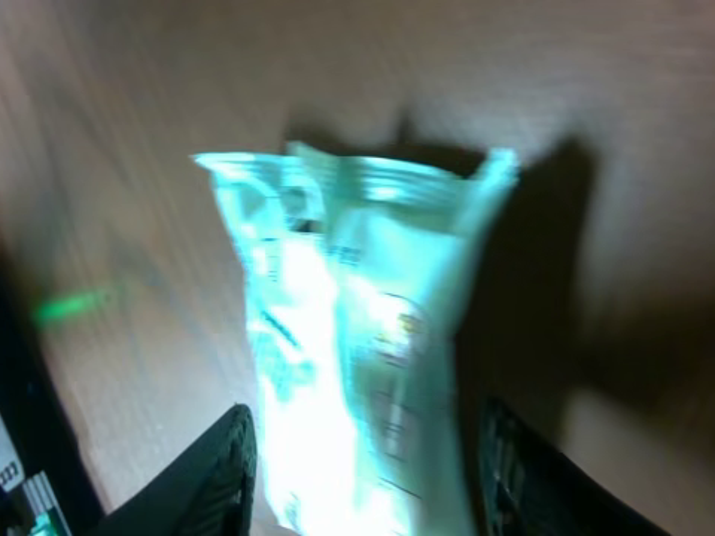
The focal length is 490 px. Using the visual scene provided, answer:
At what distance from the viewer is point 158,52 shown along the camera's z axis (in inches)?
6.43

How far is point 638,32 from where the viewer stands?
0.083 metres

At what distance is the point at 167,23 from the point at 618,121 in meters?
0.141

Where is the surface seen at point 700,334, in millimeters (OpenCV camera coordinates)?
(63, 12, 88)

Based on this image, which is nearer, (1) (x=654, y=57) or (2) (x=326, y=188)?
(1) (x=654, y=57)

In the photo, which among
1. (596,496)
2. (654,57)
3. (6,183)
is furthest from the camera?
(6,183)

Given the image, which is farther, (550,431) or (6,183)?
(6,183)

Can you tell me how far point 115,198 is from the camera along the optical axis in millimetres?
204

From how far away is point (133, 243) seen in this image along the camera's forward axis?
205 mm

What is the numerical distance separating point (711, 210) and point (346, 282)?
0.067 metres

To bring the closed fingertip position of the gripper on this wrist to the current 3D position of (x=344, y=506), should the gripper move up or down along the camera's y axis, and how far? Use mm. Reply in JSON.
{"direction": "down", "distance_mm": 23}

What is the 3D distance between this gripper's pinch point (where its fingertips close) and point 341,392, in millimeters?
15

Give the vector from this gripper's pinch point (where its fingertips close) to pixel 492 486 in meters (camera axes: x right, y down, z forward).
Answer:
(0.023, 0.002, -0.014)

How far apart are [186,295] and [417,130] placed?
0.118m

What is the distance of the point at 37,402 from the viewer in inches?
12.42

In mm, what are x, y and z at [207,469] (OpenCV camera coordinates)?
(-21, 29, 69)

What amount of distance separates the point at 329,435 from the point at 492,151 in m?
0.075

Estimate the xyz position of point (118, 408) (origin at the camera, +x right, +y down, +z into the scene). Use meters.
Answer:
(-0.127, 0.075, 0.256)

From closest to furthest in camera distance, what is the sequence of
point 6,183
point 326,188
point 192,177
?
1. point 326,188
2. point 192,177
3. point 6,183

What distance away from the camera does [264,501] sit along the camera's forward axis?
0.613 ft

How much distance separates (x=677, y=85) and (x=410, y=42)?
0.178ft

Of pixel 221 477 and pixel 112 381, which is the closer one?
pixel 221 477

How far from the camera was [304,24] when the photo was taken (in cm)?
12.4

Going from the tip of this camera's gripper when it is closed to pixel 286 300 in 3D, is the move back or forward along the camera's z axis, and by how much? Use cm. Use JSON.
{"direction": "forward", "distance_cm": 2.2}

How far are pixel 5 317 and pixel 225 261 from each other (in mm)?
251

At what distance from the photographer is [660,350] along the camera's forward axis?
0.093 metres

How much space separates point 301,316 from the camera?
115mm
